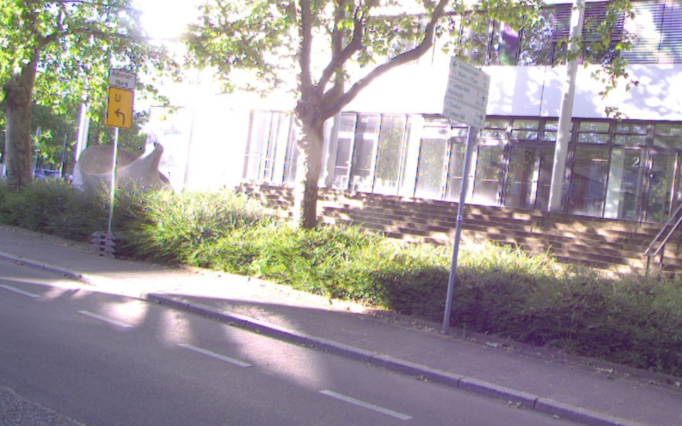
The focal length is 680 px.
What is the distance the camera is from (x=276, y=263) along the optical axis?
461 inches

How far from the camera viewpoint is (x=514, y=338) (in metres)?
8.72

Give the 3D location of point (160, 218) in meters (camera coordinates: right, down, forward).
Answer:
(-3.32, 0.11, 13.45)

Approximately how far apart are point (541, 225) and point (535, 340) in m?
8.93

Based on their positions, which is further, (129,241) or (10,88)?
(10,88)

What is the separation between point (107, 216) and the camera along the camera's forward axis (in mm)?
14684

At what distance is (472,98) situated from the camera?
29.3 ft

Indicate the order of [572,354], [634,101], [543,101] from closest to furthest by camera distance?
[572,354] → [634,101] → [543,101]

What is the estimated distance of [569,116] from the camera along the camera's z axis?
17.7m

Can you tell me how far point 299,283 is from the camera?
11236 millimetres

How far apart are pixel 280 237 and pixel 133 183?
624 cm

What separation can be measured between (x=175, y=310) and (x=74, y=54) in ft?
45.6

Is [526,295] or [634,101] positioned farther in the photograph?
[634,101]

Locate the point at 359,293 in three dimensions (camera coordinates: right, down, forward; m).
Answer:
(0.32, 1.20, 10.51)

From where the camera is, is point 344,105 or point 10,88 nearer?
point 344,105

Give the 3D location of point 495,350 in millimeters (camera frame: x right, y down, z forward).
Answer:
(1990, 1696, 8463)

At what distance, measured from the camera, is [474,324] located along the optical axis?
30.1 ft

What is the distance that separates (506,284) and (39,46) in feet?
47.6

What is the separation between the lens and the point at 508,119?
23.3 m

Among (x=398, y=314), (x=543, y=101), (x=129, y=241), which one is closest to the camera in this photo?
(x=398, y=314)

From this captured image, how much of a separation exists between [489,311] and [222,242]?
5499 millimetres

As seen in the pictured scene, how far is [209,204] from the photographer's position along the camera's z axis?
44.6 ft

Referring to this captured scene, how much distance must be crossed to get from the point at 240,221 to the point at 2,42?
22.7ft
